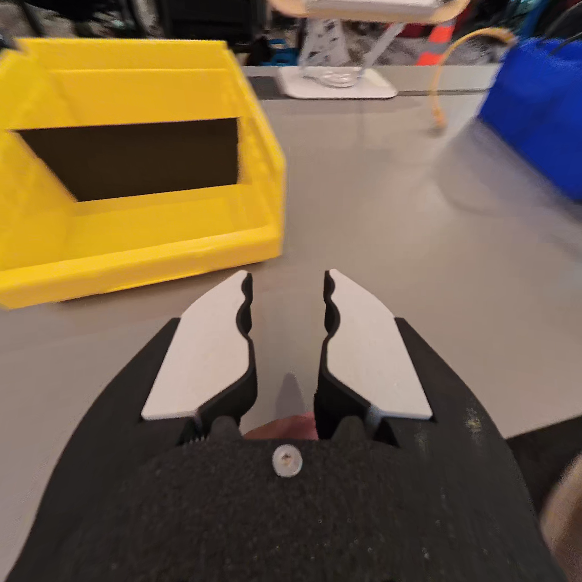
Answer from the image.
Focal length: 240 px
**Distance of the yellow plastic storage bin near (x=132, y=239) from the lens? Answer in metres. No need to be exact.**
0.25

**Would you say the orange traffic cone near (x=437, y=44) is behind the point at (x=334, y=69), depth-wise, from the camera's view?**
yes

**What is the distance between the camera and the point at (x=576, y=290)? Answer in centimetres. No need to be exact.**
25

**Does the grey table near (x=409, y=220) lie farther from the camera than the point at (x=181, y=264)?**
yes

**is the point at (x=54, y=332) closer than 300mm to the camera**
yes

